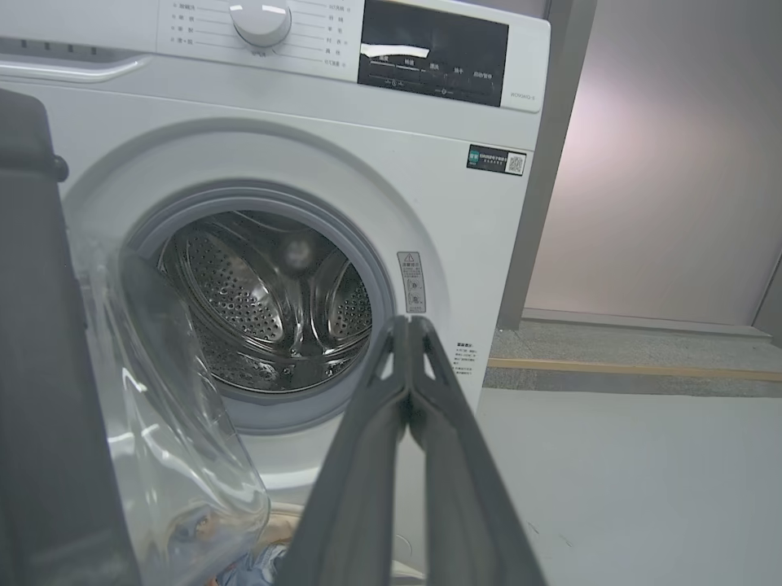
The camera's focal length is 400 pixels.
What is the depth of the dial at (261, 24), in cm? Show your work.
Physical size ≈ 5.3 cm
Opposite edges: (233, 24), (291, 24)
Size in the image = 291 - 233 = 58 px
Distance from the camera = focal length × physical size / size in the image = 400 × 5.3 / 58 = 36.6 cm
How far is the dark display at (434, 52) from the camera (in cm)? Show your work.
Physical size ≈ 14.9 cm
Opposite edges: (362, 40), (504, 65)
Size in the image = √((504 - 362)² + (65 - 40)²) = 144 px
Distance from the camera = focal length × physical size / size in the image = 400 × 14.9 / 144 = 41.4 cm
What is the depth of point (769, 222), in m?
1.701
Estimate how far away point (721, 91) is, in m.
1.474
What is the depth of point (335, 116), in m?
0.406
